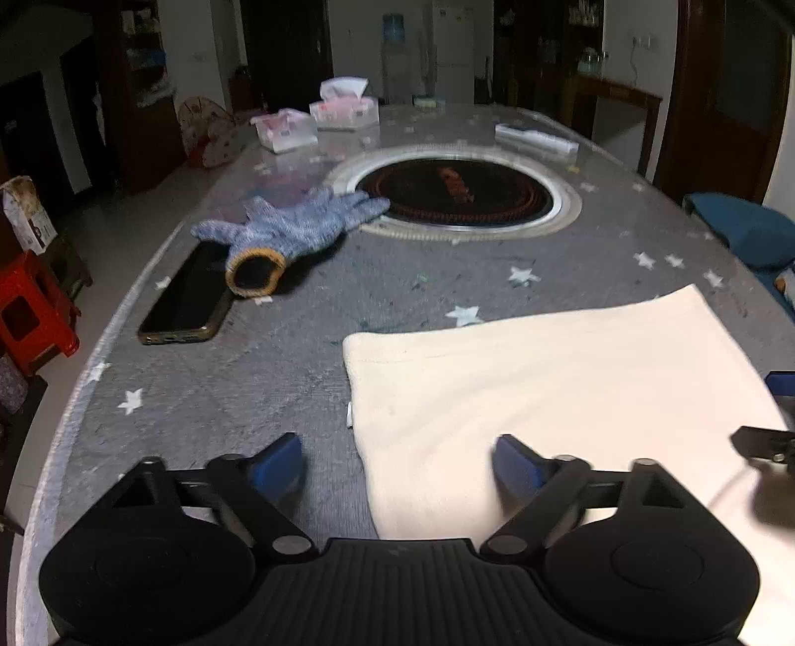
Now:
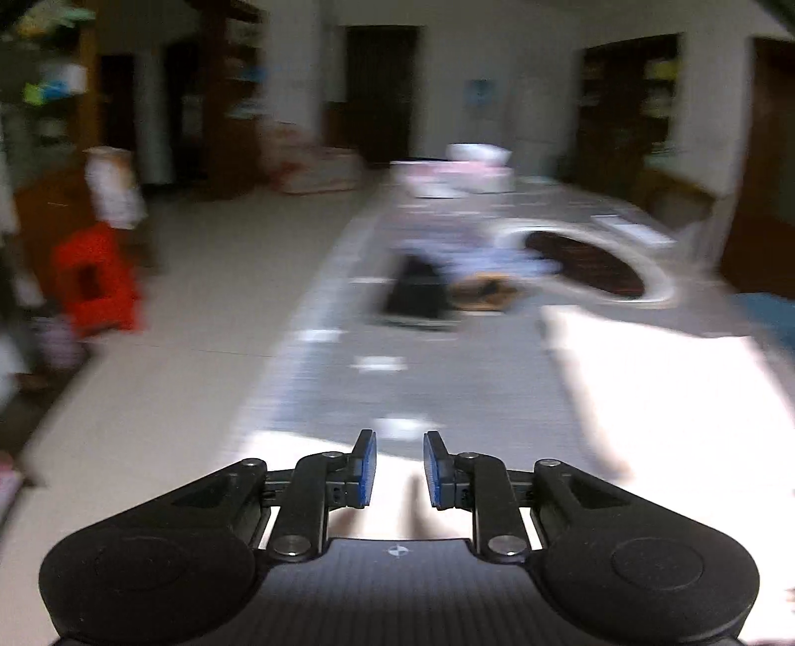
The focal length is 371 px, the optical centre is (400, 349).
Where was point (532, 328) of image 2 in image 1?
[321, 306]
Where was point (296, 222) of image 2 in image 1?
hidden
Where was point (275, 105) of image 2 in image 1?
[182, 83]
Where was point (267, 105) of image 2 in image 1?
[175, 84]
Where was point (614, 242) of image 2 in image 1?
[503, 157]
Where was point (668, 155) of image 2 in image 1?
[600, 62]
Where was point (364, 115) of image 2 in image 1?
[275, 71]
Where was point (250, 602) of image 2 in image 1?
on the gripper
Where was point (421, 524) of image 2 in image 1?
hidden
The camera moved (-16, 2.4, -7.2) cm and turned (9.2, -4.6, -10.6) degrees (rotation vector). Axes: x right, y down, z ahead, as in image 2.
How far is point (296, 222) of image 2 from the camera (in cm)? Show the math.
Same point in image 1: hidden, so can't triangulate
Depth ≈ 250.6 cm
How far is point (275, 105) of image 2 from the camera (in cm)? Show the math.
Same point in image 1: (182, 83)
Lens distortion: too large to triangulate
Depth ≈ 321.2 cm
